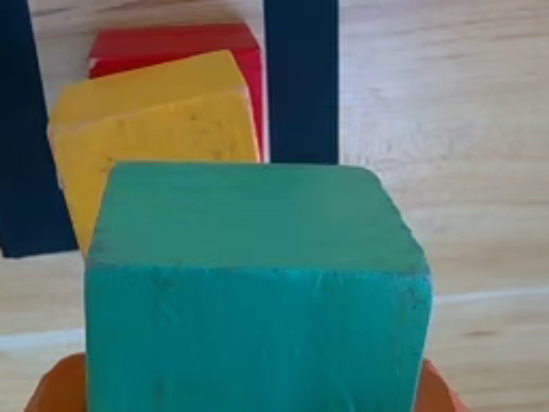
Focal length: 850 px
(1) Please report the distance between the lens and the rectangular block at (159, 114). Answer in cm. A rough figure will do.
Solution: 16 centimeters
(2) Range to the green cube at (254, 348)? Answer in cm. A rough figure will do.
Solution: 10 centimeters
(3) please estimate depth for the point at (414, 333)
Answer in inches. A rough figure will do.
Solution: 4 inches
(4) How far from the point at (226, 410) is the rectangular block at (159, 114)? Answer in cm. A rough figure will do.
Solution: 7 centimeters
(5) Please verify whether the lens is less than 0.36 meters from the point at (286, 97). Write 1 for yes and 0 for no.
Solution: 1
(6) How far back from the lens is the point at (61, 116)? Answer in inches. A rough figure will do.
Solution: 7 inches
